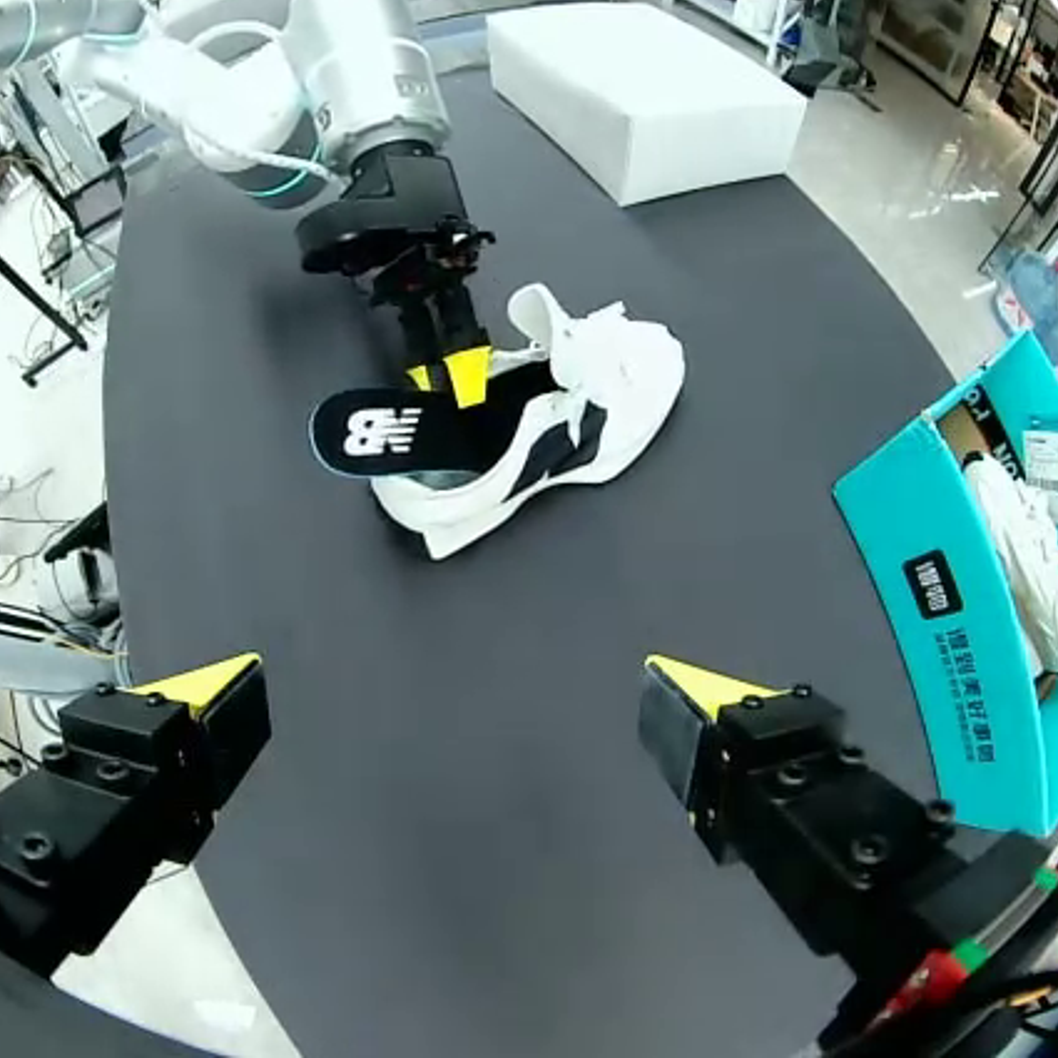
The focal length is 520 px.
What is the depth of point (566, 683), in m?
0.378
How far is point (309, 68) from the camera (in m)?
0.290
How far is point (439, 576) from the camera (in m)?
0.422
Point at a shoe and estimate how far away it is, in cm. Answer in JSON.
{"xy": [603, 354], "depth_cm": 37.7}
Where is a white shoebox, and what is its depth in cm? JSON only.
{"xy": [648, 100], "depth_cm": 42.6}
